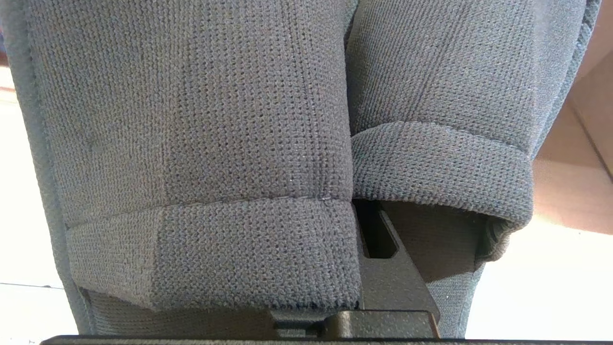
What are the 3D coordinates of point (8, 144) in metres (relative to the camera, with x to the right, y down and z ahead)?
(-0.832, -0.073, 0.846)

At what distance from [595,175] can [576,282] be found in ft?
1.515

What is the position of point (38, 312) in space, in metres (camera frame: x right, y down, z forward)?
(-0.563, 0.295, 0.636)

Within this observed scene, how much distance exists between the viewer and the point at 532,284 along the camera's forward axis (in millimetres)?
810

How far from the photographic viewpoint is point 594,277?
843 mm

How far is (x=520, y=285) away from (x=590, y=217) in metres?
0.396

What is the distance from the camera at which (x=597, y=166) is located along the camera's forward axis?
108.7 cm

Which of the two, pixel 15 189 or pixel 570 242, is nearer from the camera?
pixel 15 189

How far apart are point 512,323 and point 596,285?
30.3cm

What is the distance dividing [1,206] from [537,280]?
4.550ft

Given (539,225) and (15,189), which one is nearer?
(15,189)

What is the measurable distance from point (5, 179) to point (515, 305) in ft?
4.414

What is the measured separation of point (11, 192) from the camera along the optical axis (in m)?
0.771

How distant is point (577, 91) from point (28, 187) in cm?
189.4

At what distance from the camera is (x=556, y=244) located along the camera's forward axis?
2.914 feet

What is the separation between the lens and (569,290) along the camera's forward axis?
813mm

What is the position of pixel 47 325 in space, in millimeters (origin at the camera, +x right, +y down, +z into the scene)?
(-535, 316, 625)

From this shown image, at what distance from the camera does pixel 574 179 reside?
1.039m

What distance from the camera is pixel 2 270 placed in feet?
2.198

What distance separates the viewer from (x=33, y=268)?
682mm
